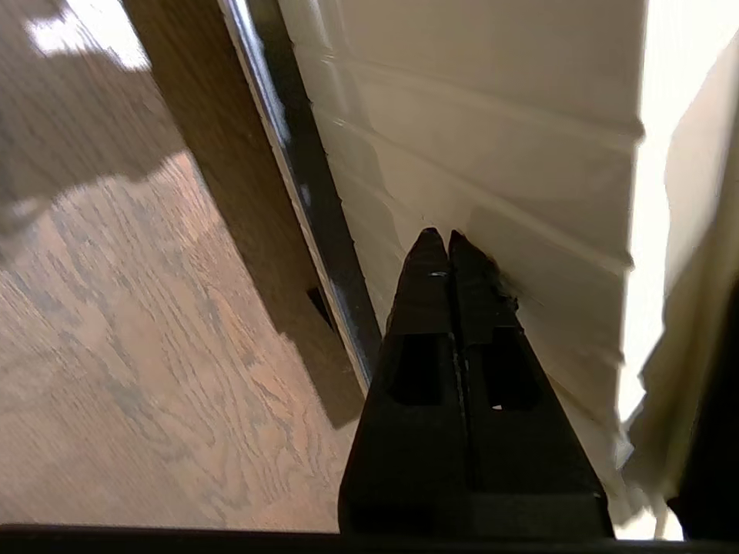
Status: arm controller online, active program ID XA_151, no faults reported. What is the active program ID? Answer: XA_151
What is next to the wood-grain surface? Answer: A dark, shiny strip runs beside the wood-grain surface, between it and the cream ridged surface.
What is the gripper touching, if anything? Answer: Its fingertips appear to be at or against a cream-coloured ridged surface.
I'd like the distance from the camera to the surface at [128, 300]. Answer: about 479 mm
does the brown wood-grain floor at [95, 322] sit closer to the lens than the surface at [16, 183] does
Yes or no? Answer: no
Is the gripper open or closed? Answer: Closed, or nearly so.
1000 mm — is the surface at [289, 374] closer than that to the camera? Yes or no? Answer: yes
